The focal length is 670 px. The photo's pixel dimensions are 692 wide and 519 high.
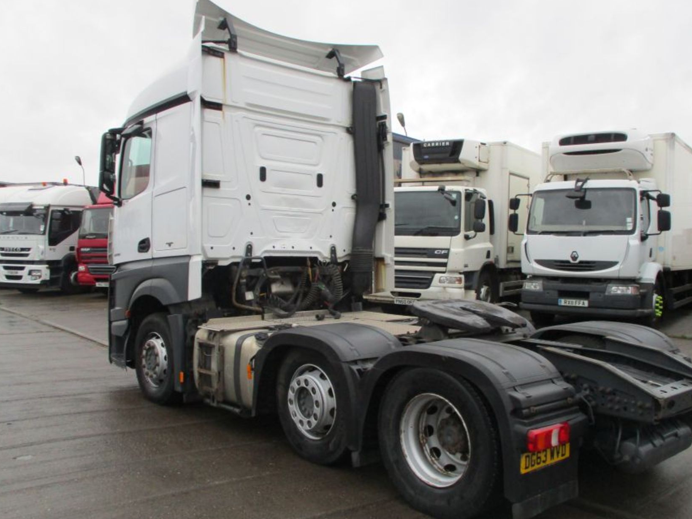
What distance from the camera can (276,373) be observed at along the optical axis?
5.03 metres

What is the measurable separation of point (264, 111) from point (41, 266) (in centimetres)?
1574

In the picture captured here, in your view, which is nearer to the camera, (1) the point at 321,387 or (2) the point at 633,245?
(1) the point at 321,387

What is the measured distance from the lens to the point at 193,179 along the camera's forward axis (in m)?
5.74

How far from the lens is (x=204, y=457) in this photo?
192 inches

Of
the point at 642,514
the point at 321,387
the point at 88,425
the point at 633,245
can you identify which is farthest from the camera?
the point at 633,245

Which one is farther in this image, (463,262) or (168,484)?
(463,262)

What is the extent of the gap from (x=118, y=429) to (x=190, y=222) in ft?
5.95

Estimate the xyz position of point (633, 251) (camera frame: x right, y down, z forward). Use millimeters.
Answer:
(4487, -126, 10398)

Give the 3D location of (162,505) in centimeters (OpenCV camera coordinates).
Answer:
(-107, 144, 398)

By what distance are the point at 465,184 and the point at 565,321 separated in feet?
10.7

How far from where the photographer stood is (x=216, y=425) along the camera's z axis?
5.80m

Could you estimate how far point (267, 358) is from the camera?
16.1 ft

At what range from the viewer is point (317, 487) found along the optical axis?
427 cm

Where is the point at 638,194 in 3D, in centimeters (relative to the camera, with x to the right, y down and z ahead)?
(466, -103, 1064)

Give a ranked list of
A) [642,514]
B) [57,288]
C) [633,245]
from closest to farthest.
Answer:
1. [642,514]
2. [633,245]
3. [57,288]

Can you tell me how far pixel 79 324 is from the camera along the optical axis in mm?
13440

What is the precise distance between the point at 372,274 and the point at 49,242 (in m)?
15.8

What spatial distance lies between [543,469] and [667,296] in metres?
10.2

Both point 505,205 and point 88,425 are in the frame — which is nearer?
point 88,425

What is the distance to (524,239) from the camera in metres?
11.4

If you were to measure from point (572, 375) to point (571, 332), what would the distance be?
1014 mm

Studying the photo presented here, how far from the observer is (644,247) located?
1080 centimetres
